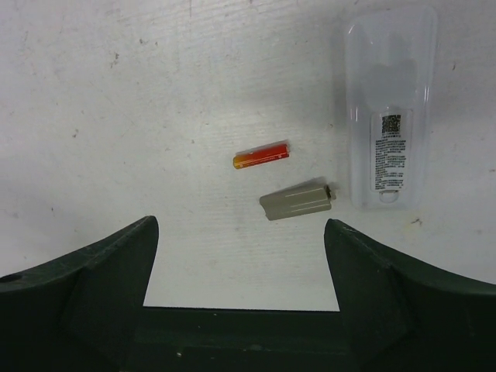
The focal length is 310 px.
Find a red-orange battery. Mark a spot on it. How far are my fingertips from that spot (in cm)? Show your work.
Where the fingertips would meet: at (240, 223), depth ≈ 14.9 cm
Red-orange battery: at (274, 151), depth ≈ 22.7 cm
Ahead = object depth − fingertip depth = 22.7 − 14.9 = 7.8 cm
Right of the fingertips ≈ 2.4 cm
Down from the fingertips ≈ -4.4 cm
Total distance = √(ahead² + right² + down²) = √(7.8² + 2.4² + (-4.4)²) = 9.3 cm
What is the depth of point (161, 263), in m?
0.32
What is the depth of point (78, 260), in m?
0.09
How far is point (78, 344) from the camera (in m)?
0.08
